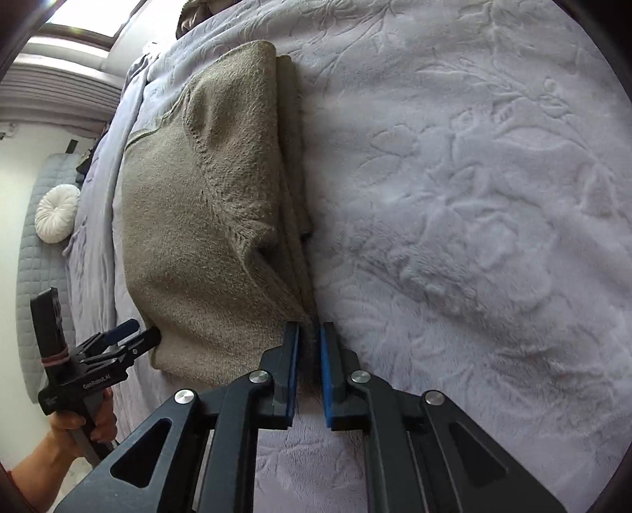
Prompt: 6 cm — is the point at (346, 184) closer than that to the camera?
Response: no

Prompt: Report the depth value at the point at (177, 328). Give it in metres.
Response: 0.170 m

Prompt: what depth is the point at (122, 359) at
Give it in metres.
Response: 0.169 m

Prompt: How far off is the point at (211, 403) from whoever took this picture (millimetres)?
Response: 67 mm

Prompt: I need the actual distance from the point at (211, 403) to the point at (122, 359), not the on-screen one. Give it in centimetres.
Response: 18.4 cm

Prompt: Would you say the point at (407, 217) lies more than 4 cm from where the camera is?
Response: yes

